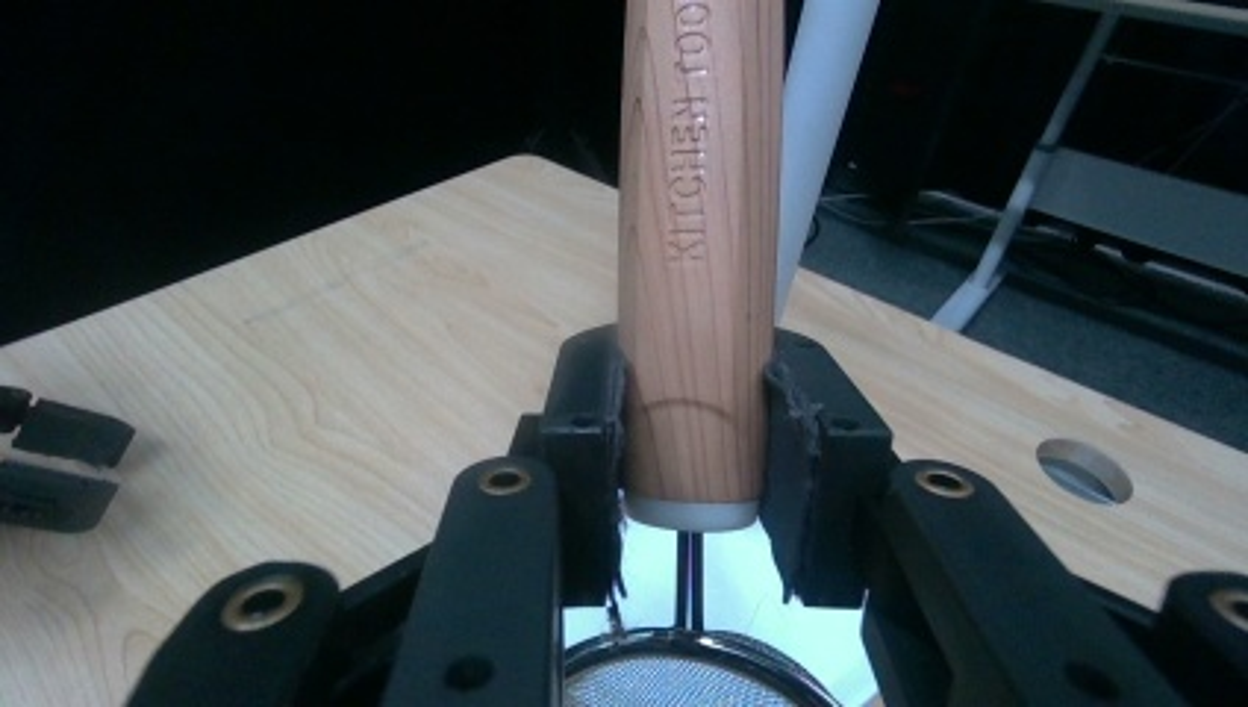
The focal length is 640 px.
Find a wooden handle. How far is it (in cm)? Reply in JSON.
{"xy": [704, 45], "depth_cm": 8.5}
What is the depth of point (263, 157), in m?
1.23
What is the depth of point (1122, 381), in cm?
134.7
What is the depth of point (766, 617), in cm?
28.2
